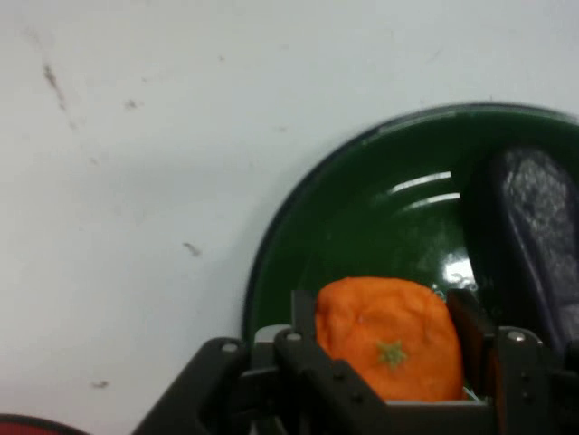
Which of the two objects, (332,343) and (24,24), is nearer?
(332,343)

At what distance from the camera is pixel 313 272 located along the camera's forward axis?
0.277 m

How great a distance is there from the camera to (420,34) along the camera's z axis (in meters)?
0.333

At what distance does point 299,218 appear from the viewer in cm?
26.9

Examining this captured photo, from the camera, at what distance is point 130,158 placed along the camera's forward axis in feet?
1.049

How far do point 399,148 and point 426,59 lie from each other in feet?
0.259

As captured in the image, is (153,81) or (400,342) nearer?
(400,342)

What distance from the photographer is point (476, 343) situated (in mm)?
149

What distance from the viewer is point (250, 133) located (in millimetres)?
318

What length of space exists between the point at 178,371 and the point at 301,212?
0.099 m

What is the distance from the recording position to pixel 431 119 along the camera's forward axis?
10.71 inches

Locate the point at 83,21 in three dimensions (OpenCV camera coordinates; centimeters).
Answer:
(-13.5, -12.8, 36.2)

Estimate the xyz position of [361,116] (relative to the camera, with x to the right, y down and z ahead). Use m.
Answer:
(0.041, -0.058, 0.316)

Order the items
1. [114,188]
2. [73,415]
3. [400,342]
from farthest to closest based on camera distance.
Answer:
[114,188] > [73,415] > [400,342]

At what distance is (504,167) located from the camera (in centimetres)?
25.6

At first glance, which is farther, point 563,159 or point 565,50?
point 565,50

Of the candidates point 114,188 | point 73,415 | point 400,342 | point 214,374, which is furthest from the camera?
point 114,188

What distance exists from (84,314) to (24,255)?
0.051m

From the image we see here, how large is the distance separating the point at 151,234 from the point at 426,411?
0.725ft

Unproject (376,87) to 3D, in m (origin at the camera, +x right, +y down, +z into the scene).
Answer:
(0.051, -0.076, 0.322)

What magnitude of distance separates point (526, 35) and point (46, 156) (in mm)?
292

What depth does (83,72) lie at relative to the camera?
0.346 meters

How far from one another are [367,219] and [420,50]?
0.379 feet
